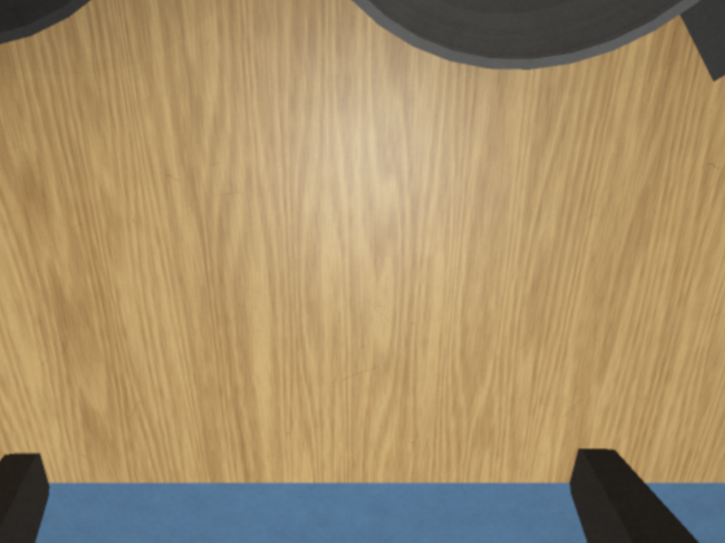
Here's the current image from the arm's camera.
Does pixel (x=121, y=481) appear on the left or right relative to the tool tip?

left

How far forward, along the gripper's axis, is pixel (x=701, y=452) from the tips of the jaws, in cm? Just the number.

13.8

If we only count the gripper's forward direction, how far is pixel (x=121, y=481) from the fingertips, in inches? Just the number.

5.7

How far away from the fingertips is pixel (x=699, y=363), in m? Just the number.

0.238

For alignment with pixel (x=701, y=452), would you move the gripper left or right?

right

